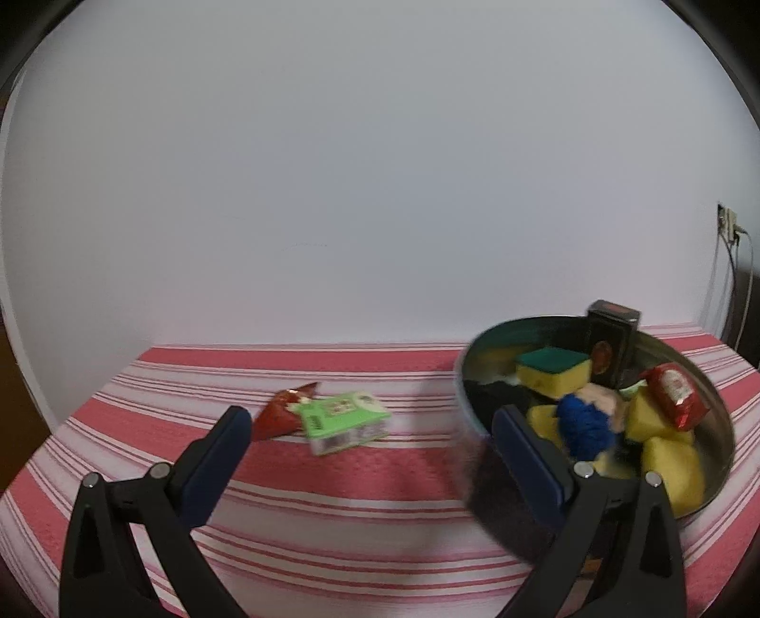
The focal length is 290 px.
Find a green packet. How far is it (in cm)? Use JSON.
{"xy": [349, 419], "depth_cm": 22.5}
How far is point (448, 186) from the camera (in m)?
0.32
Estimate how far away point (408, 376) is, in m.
0.32
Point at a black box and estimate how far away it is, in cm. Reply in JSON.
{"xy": [613, 324], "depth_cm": 20.8}
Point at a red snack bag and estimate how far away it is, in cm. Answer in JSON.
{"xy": [275, 421], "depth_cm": 23.3}
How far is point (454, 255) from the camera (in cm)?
36.0
